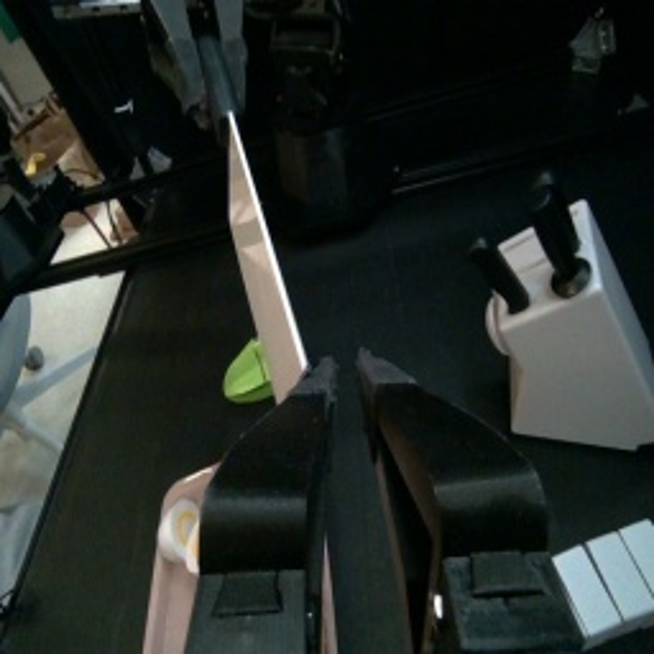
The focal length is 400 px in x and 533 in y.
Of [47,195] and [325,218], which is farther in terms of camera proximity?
[47,195]

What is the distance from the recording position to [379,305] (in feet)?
1.49

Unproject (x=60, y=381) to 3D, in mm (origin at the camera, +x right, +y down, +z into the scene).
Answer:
(-935, 147, 1380)

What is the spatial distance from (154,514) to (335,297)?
0.832ft

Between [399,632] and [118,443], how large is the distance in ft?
1.04

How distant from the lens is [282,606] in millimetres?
67

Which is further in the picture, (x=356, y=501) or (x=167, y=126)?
(x=167, y=126)

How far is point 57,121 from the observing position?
1.82 meters

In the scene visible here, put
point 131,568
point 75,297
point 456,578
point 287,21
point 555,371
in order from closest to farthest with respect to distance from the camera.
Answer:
1. point 456,578
2. point 555,371
3. point 131,568
4. point 287,21
5. point 75,297

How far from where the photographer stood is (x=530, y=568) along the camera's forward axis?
0.230 feet

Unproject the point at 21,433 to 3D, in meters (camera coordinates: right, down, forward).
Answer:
(-0.847, 0.223, 1.093)

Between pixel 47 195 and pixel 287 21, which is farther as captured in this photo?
pixel 47 195

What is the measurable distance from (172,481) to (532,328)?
0.33 metres

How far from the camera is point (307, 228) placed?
1.713ft

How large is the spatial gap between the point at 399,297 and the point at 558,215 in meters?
0.23

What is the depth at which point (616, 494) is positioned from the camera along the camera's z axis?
11.53 inches

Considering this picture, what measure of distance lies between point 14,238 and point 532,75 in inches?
32.19

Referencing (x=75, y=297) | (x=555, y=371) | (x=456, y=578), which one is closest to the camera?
(x=456, y=578)

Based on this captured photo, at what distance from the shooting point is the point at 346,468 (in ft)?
1.16

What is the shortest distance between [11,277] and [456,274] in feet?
1.99

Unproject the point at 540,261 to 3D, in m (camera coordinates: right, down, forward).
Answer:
(0.146, -0.033, 0.277)

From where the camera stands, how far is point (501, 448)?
8.1 centimetres

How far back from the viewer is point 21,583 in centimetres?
36.1
